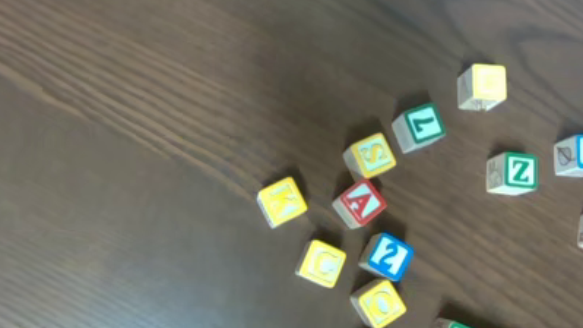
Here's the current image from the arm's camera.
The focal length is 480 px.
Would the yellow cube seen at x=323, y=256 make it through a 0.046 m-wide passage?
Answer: yes
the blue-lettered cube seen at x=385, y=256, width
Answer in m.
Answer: 0.035 m
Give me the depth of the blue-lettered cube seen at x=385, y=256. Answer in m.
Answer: 0.379 m
